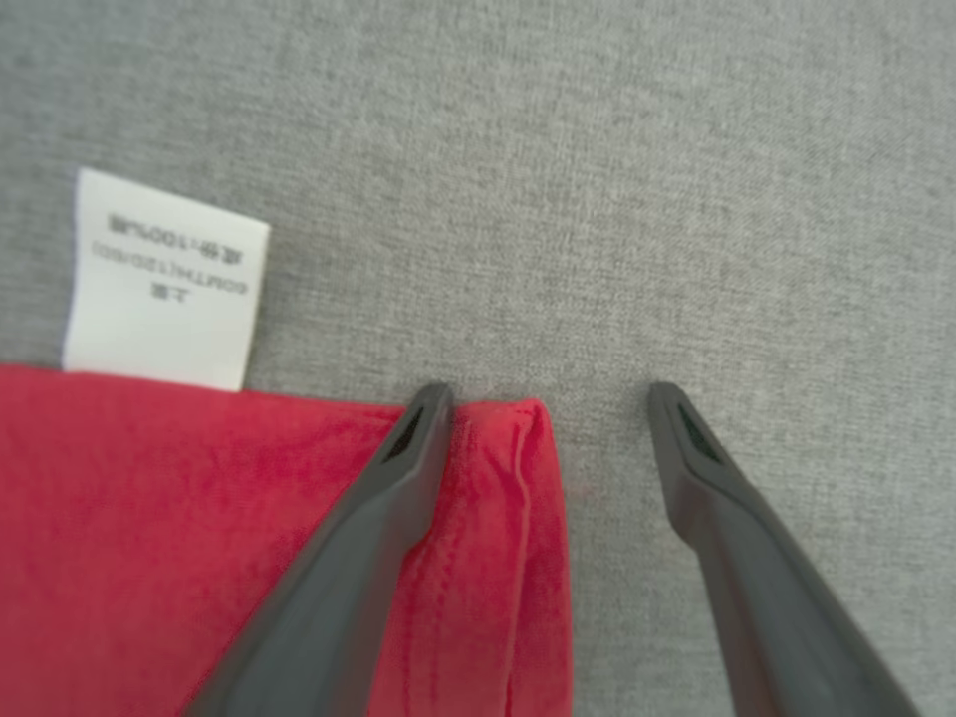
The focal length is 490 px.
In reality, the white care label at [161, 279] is 29 mm wide.
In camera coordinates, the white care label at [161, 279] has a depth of 79 mm.
